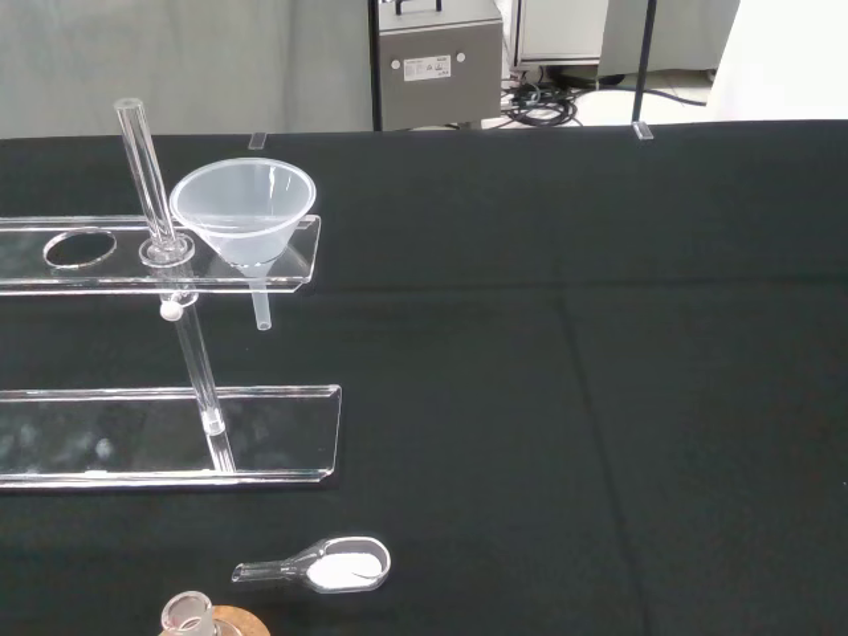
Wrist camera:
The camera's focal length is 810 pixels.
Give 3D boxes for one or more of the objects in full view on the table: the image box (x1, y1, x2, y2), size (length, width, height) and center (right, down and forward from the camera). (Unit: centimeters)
- clear plastic scoop: [232, 537, 391, 594], [10.5, 3.2, 1.5], [-7.6, 17.2, 55.0] cm

